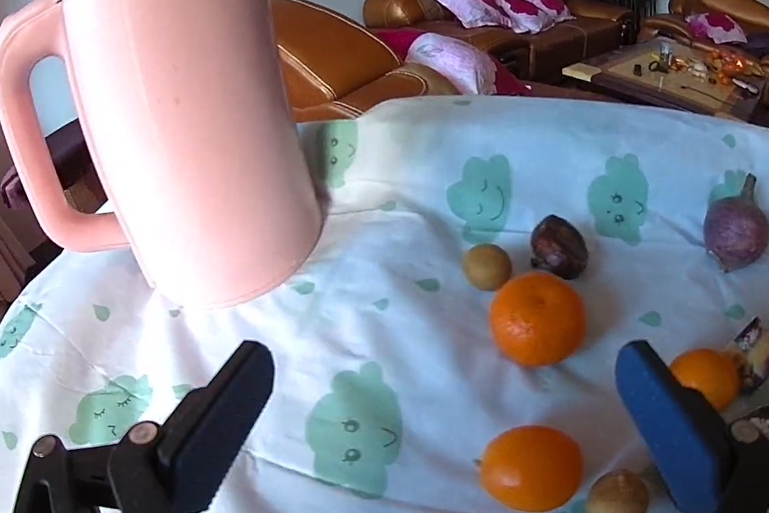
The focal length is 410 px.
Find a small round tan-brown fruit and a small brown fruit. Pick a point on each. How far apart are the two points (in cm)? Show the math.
Small round tan-brown fruit: pixel (486, 266), depth ≈ 22.6 cm
Small brown fruit: pixel (557, 245), depth ≈ 22.4 cm
Offset in the image plane ≈ 4.1 cm
Depth offset = 22.6 - 22.4 = 0.2 cm
Straight-line distance = sqrt(offset in the image plane^2 + depth offset^2) = sqrt(4.1^2 + 0.2^2) = 4.1 cm
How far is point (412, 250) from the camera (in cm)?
25.5
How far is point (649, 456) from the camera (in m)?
0.15
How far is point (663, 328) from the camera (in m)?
0.20
